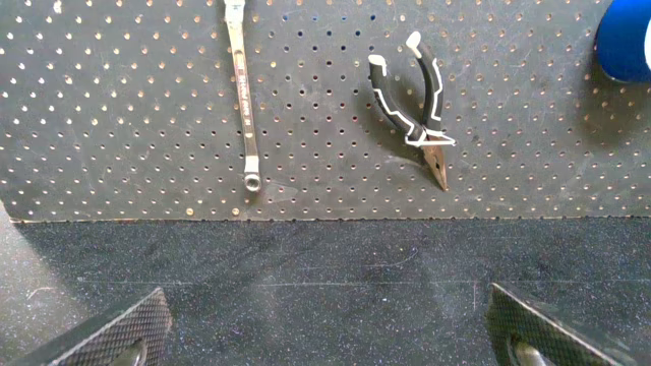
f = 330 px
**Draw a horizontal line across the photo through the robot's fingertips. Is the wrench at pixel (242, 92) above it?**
yes

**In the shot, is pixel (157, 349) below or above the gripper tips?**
below

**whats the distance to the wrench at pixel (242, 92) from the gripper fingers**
approx. 0.261 metres

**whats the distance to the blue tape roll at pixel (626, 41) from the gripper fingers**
approx. 0.351 metres

